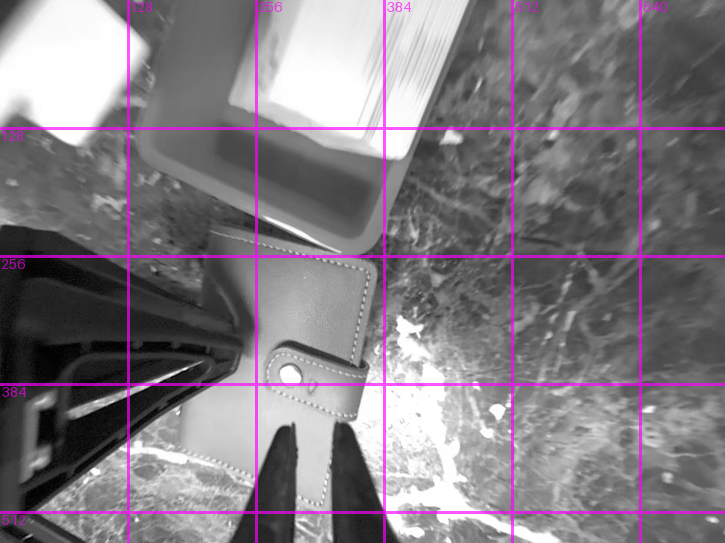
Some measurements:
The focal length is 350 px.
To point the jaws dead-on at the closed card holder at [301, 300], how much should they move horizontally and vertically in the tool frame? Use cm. left: 0.2 cm; up: 0.3 cm
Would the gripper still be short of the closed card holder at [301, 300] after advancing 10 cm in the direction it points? no
